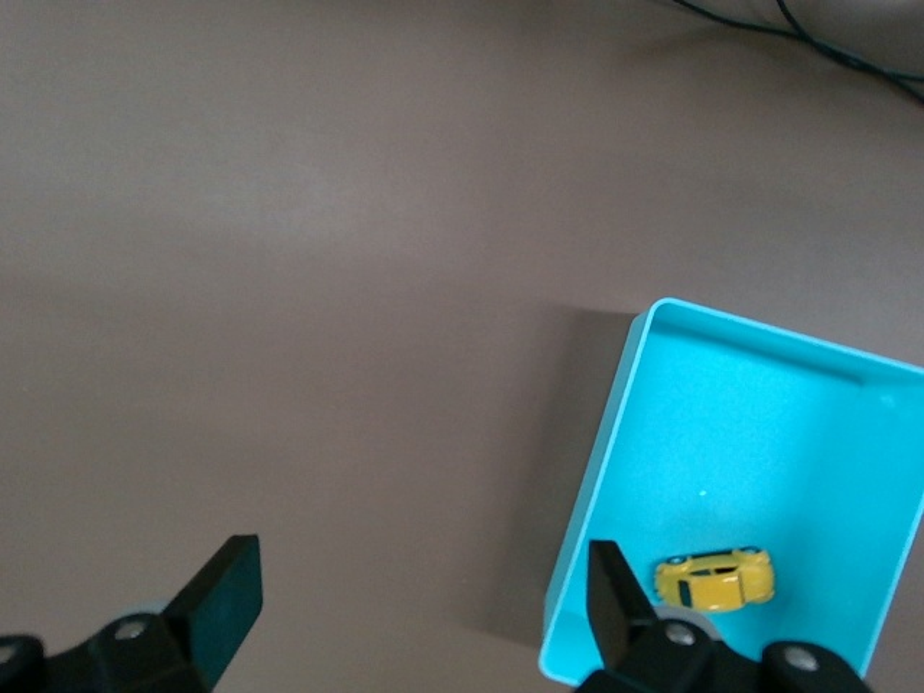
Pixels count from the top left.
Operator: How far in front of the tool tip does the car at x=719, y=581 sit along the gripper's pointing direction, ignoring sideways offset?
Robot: Approximately 12.4 in.
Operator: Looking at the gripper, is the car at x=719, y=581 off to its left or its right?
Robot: Right.
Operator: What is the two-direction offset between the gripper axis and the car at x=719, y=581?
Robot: Right 9.6 in, down 7.4 in.
